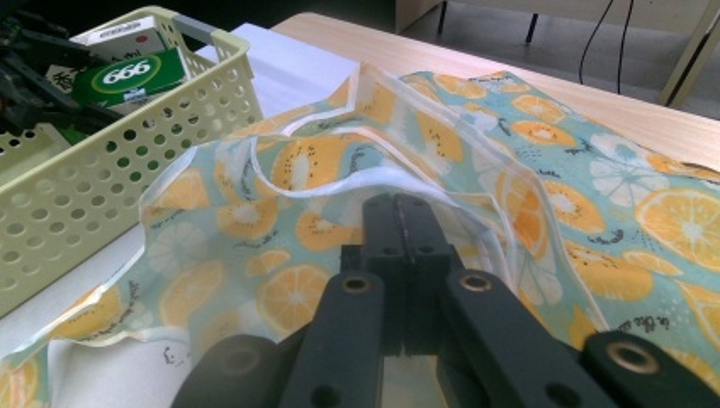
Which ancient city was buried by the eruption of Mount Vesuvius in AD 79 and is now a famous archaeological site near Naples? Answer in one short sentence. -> The city was Pompeii.
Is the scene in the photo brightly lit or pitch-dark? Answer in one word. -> Bright
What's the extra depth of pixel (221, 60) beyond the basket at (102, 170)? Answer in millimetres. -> Just about 78 millimeters.
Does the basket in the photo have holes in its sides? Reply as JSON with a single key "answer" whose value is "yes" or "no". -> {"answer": "yes"}
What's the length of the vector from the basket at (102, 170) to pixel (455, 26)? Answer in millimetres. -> It's about 1845 millimeters.
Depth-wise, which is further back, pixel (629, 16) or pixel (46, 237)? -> pixel (629, 16)
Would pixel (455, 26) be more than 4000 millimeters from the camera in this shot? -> No
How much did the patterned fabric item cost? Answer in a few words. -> Can't tell from the photo.
